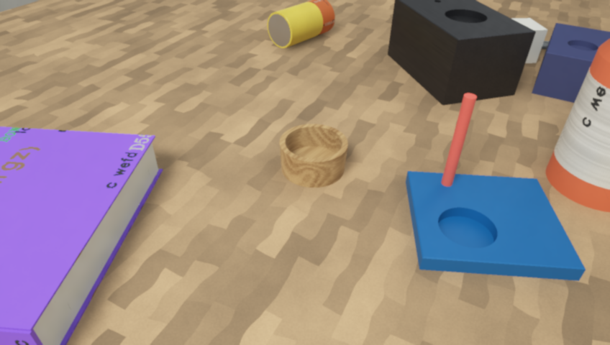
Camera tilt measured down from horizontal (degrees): 38
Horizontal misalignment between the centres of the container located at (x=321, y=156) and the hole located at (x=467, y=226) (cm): 9.6
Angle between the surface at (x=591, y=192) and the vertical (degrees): 0
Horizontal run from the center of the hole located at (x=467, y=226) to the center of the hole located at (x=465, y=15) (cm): 19.3
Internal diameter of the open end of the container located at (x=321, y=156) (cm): 3.4
